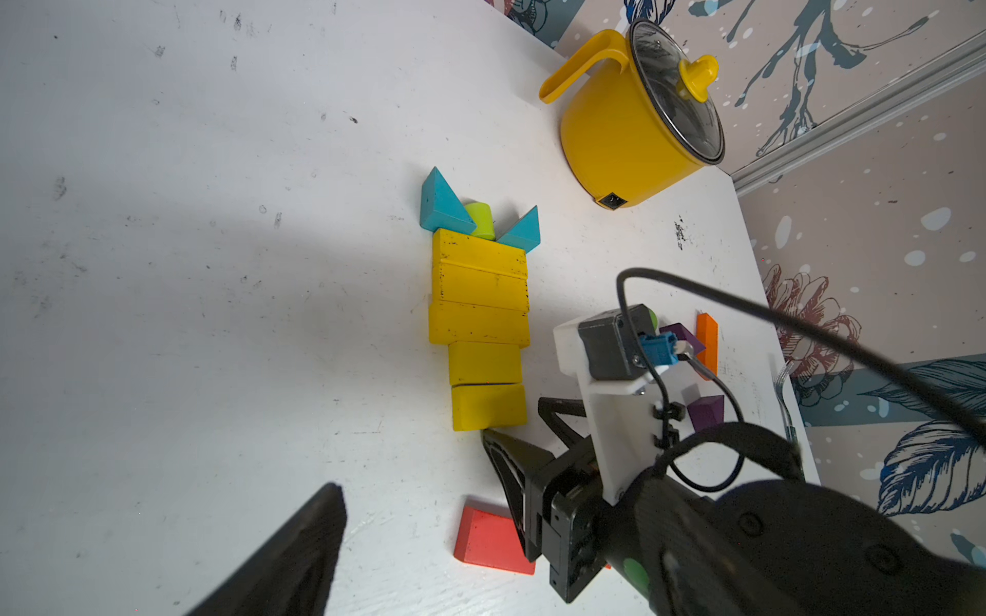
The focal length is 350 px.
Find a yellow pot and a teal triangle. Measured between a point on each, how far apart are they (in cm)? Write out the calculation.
Yellow pot: at (642, 129), depth ≈ 36.0 cm
Teal triangle: at (522, 236), depth ≈ 31.8 cm
Offset across the image ≈ 17.0 cm
Depth offset = 36.0 - 31.8 = 4.2 cm
Straight-line distance = √(offset across the image² + depth offset²) = √(17.0² + 4.2²) = 17.5 cm
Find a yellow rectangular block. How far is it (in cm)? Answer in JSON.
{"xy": [480, 362], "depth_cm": 27.4}
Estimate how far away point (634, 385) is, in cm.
16.8
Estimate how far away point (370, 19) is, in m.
0.333
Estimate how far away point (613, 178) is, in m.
0.414
